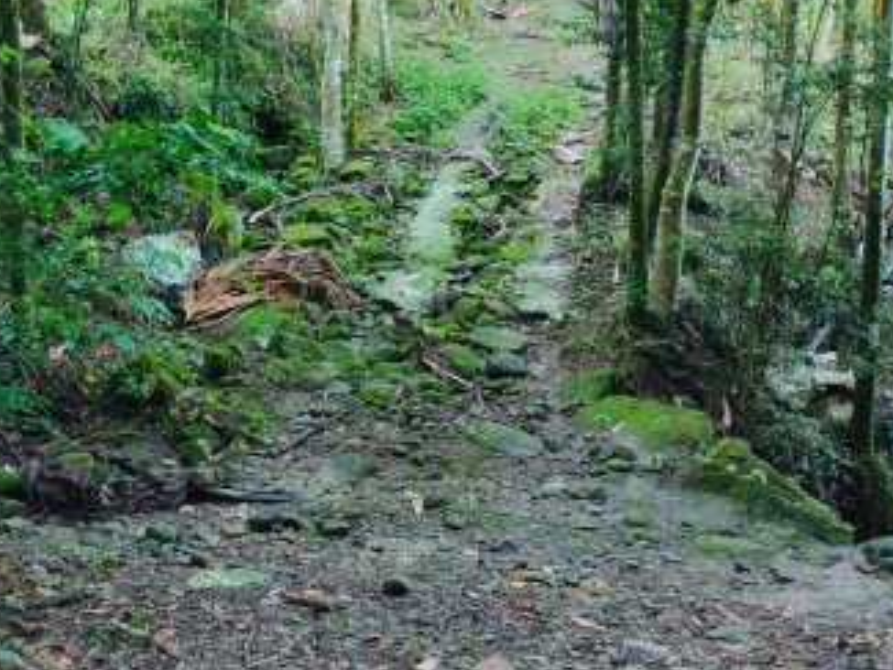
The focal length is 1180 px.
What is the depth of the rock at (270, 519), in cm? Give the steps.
Opposite edges: (245, 521), (301, 521)
Real size ~ 23.3 cm
Size in pixels = 301 - 245 = 56 px
Distance from the camera = focal length * real size / size in pixels = 1180 * 23.3 / 56 = 491.0 cm
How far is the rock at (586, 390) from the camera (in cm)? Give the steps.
Opposite edges: (559, 398), (613, 378)
Real size ~ 35.2 cm
Size in pixels = sqrt((613 - 559)**2 + (398 - 378)**2) = 58 px
Distance from the camera = focal length * real size / size in pixels = 1180 * 35.2 / 58 = 716.1 cm
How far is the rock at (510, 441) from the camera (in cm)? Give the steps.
Opposite edges: (470, 429), (541, 451)
Real size ~ 40.7 cm
Size in pixels = sqrt((541 - 470)**2 + (451 - 429)**2) = 74 px
Distance from the camera = focal length * real size / size in pixels = 1180 * 40.7 / 74 = 649.0 cm
